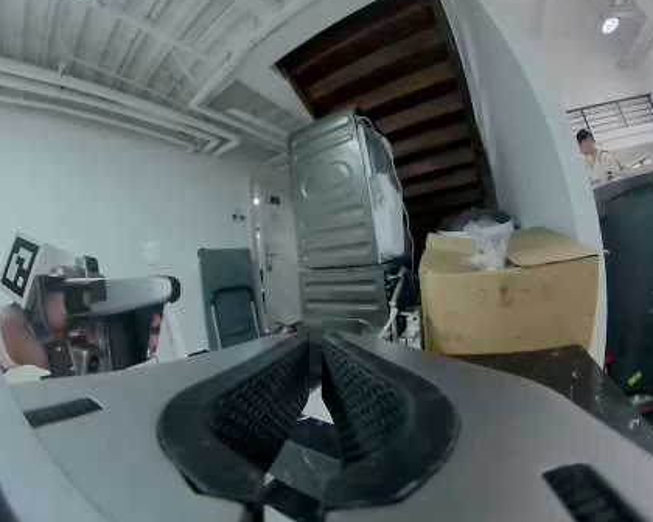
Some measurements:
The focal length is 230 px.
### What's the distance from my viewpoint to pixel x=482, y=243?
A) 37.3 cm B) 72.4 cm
B)

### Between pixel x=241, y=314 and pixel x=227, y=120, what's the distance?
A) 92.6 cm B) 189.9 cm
B)

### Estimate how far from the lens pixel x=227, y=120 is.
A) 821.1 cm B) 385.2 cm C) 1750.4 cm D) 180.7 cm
D)

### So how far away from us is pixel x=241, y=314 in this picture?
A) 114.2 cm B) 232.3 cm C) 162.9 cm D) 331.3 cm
B)

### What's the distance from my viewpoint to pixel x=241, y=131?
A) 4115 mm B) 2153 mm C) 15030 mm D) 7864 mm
B)

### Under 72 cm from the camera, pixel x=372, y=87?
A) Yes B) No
B)

